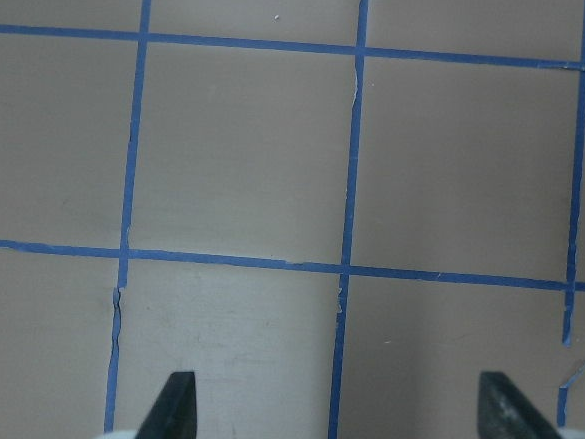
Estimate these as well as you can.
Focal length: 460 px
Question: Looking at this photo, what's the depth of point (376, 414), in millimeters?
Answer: 498

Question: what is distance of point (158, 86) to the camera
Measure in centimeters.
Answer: 51.2

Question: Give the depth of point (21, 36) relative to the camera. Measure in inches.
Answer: 20.4

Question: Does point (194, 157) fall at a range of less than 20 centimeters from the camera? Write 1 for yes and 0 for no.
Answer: 0

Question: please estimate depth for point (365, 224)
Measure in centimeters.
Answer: 50.2

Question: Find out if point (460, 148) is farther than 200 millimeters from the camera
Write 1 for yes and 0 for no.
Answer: 1

